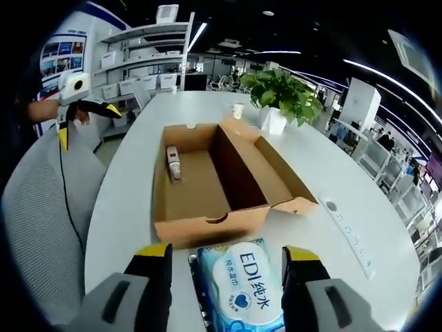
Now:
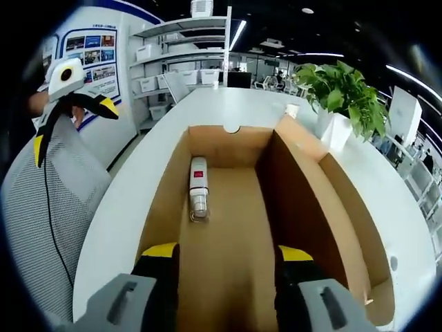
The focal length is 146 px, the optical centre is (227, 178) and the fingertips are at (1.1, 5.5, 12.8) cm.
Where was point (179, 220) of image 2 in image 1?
[164, 183]
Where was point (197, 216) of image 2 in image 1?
[175, 178]
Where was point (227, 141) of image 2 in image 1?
[189, 134]
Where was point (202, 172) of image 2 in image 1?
[175, 154]
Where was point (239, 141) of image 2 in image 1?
[197, 134]
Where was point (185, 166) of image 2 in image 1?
[163, 153]
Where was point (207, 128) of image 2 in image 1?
[176, 127]
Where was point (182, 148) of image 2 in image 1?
[161, 142]
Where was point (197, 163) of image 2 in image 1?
[170, 149]
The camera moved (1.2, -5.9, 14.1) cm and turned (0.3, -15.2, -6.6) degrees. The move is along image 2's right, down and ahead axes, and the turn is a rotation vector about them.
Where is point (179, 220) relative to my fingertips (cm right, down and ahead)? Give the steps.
Match in image 1: (164, 183)
Lens distortion: too large to triangulate
Depth by eye: about 18.9 cm
Right of the camera: about -6.6 cm
Down from the camera: about 5.8 cm
From the fingertips = (right, down, depth) - fingertips = (-6.6, 5.8, 18.9) - (1.1, 5.5, 12.8) = (-7.7, 0.3, 6.1) cm
If I closed now, would that point be between the fingertips? no
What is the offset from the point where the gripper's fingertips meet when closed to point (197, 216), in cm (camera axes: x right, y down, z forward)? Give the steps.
Match in image 1: (175, 178)
Lens distortion: small
Corrected for the turn = (175, 178) rotated by (-0.3, 15.2, 6.6) degrees = (216, 175)
Parallax in y = 175 - 216 = -41 px
Pixels from centre = 175 - 178 = -3 px
Depth = (focal length * move down - pixels from centre * move ahead) / parallax = (146 * (-5.9) - (-3) * 14.1) / (-41) = (-861.4 - (-42.3)) / (-41) = -819.1 / (-41) = 20.0 cm
Right of the camera: about -4.3 cm
Down from the camera: about 5.4 cm
From the fingertips = (right, down, depth) - fingertips = (-4.3, 5.4, 20.0) - (1.1, 5.5, 12.8) = (-5.4, -0.1, 7.2) cm
If I closed now, would that point be between the fingertips? no
